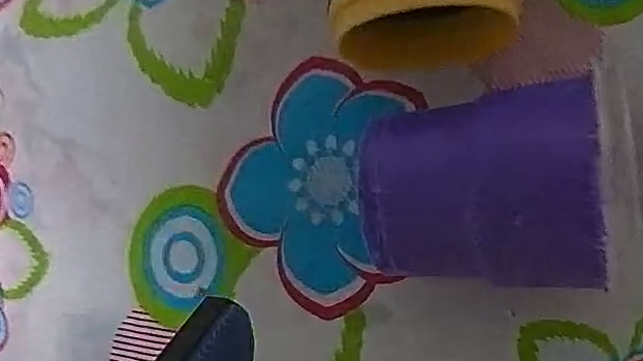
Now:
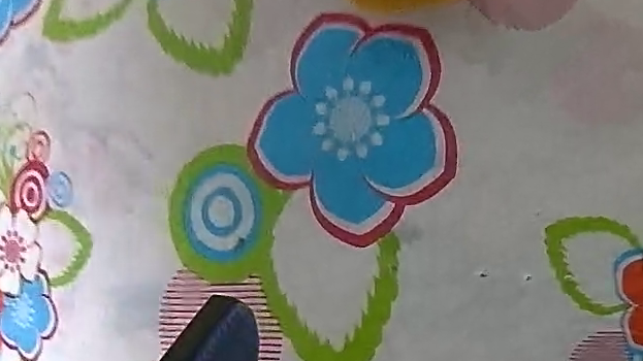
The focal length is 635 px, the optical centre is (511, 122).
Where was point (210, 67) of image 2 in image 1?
[186, 96]
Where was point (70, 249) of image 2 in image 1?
[26, 263]
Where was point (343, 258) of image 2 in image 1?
[305, 327]
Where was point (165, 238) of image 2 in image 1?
[123, 273]
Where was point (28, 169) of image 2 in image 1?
out of view
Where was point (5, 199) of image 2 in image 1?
out of view
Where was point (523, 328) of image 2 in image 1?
out of view
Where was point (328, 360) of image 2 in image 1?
out of view
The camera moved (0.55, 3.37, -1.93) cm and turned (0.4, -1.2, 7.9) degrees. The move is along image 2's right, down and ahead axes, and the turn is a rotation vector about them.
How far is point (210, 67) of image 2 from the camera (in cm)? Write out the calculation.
In image 1: (186, 96)
Lens distortion: too large to triangulate
Depth by eye: about 26.0 cm
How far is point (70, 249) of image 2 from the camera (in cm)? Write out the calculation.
In image 1: (26, 263)
Lens distortion: too large to triangulate
Depth by eye: about 23.7 cm
